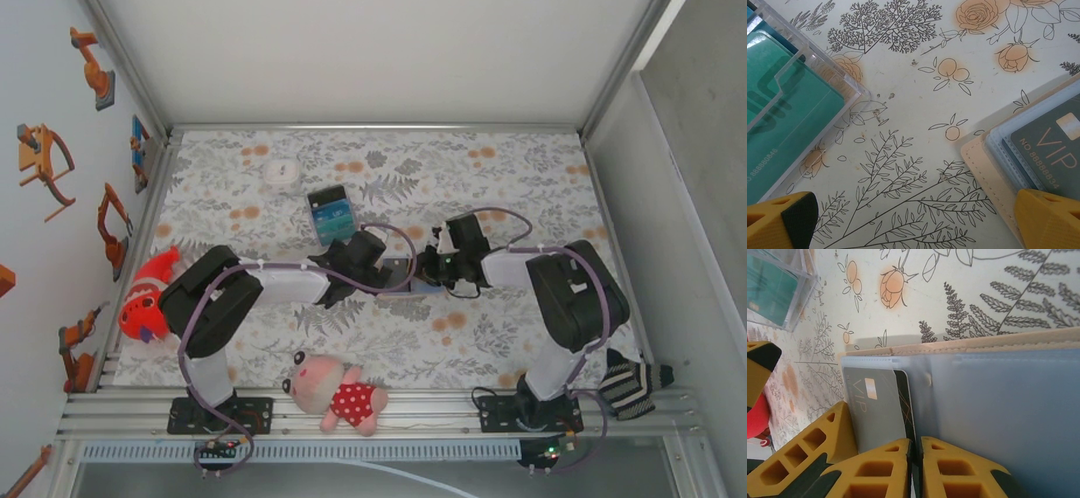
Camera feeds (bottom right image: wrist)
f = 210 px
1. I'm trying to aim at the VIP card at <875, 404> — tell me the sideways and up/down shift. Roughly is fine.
Translate 0.02 m to the left and 0.01 m up.
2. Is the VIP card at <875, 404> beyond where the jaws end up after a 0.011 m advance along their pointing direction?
Yes.
